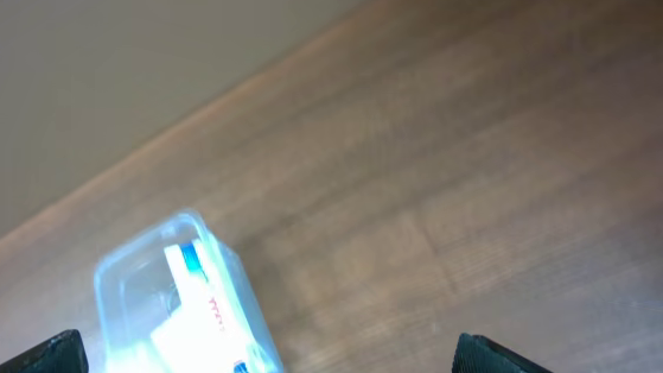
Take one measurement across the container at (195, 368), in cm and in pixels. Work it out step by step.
Actual size ≈ 15.7 cm
Edges: (107, 370), (260, 310)
Apparent size = √((260 − 107)² + (370 − 310)²) = 164 px
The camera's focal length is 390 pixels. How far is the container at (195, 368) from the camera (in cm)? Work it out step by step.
Distance from the camera = focal length × actual size / apparent size = 390 × 15.7 / 164 = 37.3 cm
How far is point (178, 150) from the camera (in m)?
0.534
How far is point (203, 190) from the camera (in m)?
0.494
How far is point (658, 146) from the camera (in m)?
0.342
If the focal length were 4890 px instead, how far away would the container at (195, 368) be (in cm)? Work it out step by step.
Distance from the camera = focal length × actual size / apparent size = 4890 × 15.7 / 164 = 468.1 cm
